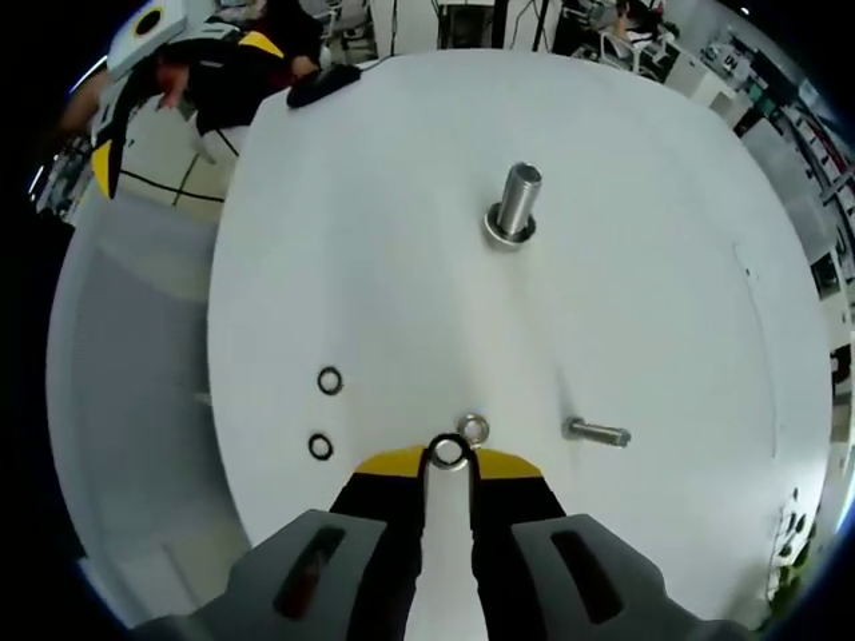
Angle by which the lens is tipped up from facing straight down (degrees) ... 16
